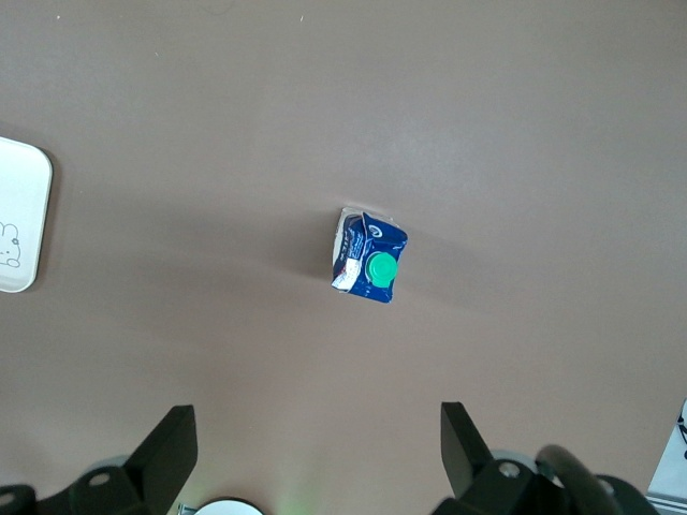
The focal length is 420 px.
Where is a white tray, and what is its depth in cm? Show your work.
Location: (25, 165)
Endpoints: (26, 145), (26, 288)
Size in the image = 288 - 145 = 143 px
Physical size ≈ 20.7 cm
Depth = focal length · physical size / size in the image = 420 · 20.7 / 143 = 60.8 cm
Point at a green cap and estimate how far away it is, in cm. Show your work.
Location: (382, 267)
Endpoints: (382, 252), (382, 287)
Size in the image = 287 - 252 = 35 px
Physical size ≈ 3.5 cm
Depth = focal length · physical size / size in the image = 420 · 3.5 / 35 = 42.0 cm
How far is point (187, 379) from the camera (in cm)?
65.2
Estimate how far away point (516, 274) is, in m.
0.63
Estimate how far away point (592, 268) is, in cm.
62.9
